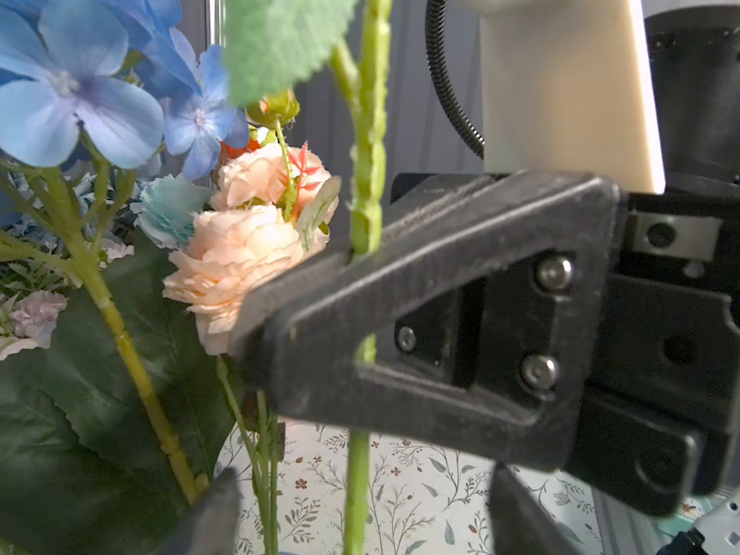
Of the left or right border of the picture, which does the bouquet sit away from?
right
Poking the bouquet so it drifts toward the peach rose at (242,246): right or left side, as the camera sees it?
left
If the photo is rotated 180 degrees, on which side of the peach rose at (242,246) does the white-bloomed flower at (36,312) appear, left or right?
right
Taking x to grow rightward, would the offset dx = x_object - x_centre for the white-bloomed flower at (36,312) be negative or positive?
negative
